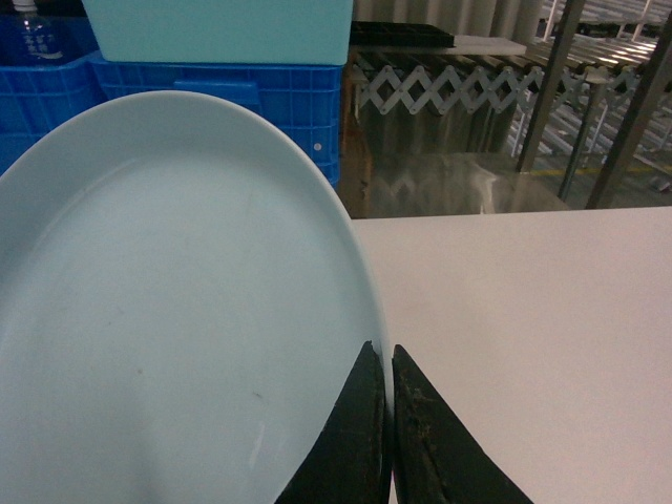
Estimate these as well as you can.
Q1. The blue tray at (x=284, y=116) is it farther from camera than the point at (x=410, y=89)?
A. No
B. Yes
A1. A.

